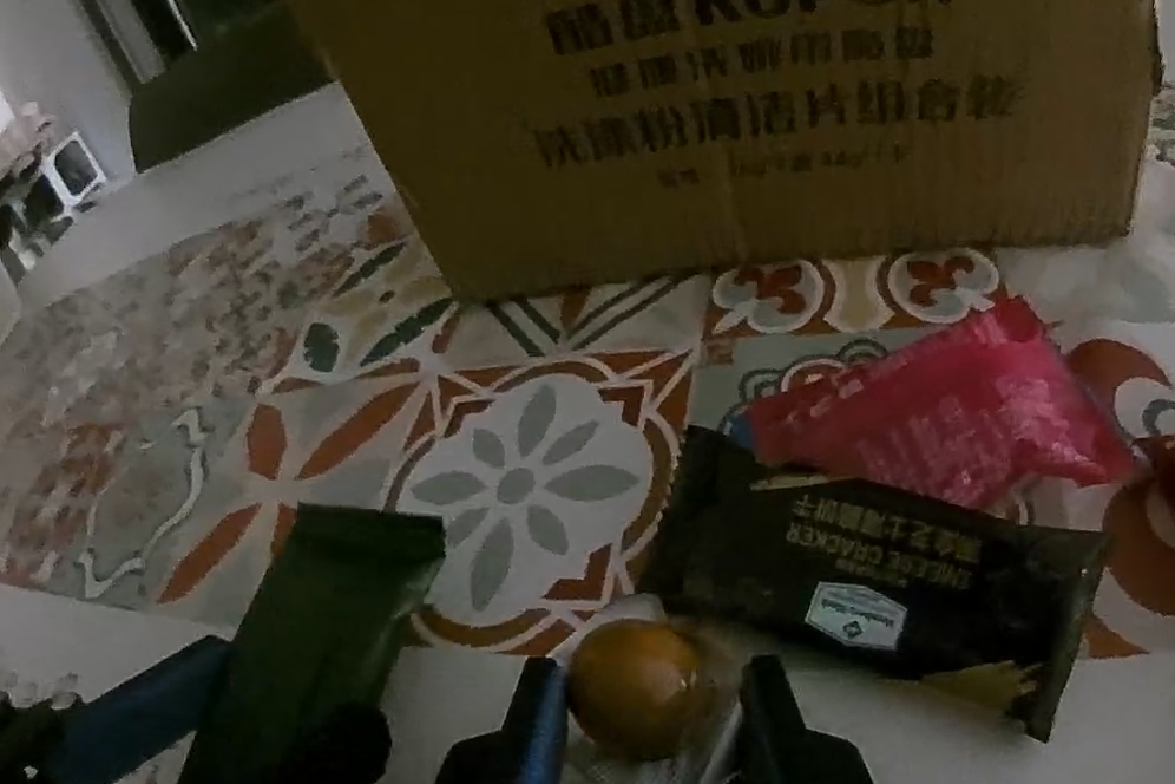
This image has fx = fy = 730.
| the round brown sweet est. width | 0.024m. |
| the cardboard box-the round brown sweet closer to camera | The round brown sweet. |
